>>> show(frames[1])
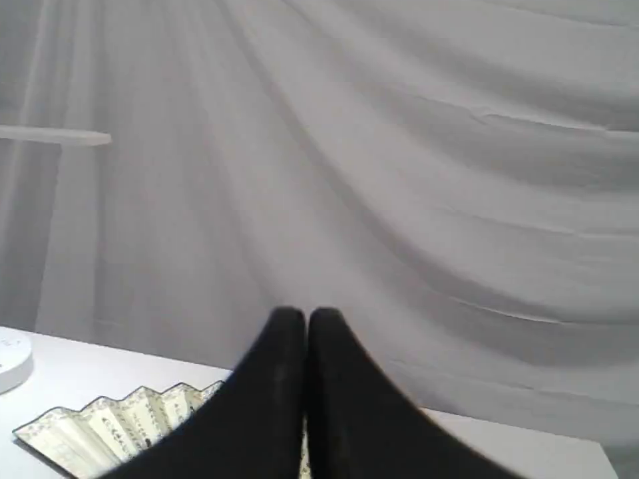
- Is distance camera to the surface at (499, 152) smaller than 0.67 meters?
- No.
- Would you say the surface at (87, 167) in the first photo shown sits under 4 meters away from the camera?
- Yes.
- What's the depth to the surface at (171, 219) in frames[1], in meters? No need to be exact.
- About 1.6 meters.
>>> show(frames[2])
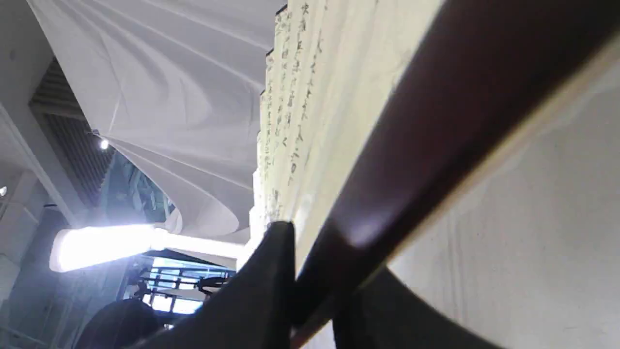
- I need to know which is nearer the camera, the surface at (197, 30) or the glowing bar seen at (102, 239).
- The glowing bar seen at (102, 239).
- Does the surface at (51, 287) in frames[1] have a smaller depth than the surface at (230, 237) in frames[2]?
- Yes.
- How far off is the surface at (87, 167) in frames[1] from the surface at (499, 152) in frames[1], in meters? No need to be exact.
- About 1.1 meters.
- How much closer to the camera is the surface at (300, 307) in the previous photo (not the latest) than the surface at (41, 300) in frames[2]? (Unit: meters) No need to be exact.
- 2.8 meters.
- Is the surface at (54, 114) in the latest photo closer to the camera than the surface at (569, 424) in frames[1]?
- No.
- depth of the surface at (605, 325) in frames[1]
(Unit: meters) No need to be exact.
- About 1.6 meters.
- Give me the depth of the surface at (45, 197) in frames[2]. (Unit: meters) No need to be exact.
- About 4.5 meters.
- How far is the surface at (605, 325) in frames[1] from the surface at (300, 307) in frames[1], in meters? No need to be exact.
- About 0.8 meters.
